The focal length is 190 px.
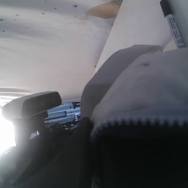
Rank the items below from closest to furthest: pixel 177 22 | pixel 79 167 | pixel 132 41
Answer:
pixel 79 167 → pixel 177 22 → pixel 132 41

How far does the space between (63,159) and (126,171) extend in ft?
0.082

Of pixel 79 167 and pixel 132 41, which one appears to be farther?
pixel 132 41

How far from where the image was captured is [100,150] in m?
0.082

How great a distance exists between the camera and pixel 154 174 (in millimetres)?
63

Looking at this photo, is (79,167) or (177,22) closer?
(79,167)

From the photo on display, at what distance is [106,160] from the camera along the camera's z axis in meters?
0.073

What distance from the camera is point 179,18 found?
326 mm

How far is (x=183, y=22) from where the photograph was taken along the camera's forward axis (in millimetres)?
317

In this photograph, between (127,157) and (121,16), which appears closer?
(127,157)

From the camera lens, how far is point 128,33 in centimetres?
57.9

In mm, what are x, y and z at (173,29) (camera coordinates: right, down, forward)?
(138, -112, 336)

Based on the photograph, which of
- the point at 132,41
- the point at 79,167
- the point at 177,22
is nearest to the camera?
the point at 79,167

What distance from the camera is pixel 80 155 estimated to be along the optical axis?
0.078m

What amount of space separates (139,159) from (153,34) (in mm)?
402

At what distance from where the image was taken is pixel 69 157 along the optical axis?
0.077 m

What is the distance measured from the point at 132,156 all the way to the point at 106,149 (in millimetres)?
12

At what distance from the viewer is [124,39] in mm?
621

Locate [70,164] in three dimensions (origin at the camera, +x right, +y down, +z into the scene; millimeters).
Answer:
(-9, 26, 72)

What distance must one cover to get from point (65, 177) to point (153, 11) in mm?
426

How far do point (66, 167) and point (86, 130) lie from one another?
31 millimetres

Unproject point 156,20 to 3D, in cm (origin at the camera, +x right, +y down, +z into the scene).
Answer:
(13.1, -15.4, 40.7)
